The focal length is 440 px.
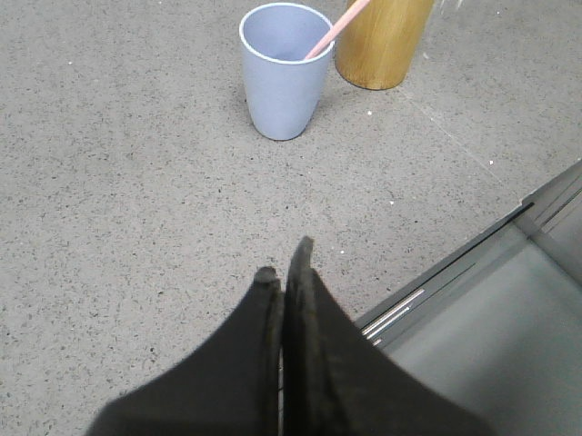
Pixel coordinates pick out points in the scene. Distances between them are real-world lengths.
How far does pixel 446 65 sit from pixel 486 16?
0.418 ft

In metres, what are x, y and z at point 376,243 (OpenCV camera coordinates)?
(0.072, 0.039, 0.381)

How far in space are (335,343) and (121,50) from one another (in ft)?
1.618

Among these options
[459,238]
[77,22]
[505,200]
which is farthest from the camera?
[77,22]

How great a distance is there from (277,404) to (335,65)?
46.8 cm

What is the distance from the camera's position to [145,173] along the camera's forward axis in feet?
1.322

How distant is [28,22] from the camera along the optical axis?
507 millimetres

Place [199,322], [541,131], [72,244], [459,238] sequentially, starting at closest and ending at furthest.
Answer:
[199,322] → [72,244] → [459,238] → [541,131]

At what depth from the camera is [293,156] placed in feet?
1.404

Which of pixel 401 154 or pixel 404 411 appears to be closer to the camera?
pixel 404 411

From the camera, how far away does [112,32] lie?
1.669 feet

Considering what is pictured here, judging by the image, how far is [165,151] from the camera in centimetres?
41.9

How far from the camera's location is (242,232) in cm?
37.6

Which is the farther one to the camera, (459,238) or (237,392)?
(459,238)

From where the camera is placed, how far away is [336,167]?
1.393 feet

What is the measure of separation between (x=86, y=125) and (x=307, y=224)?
23.3 centimetres

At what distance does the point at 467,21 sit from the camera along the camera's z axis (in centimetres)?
57.8

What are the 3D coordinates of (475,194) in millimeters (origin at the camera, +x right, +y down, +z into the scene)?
(171, -3, 419)

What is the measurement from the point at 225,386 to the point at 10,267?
34.7cm

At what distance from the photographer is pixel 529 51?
1.810 ft

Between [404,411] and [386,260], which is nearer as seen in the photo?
[404,411]

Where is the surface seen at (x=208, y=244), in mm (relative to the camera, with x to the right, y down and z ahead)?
(-69, 39, 368)

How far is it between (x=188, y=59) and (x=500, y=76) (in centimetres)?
35.6
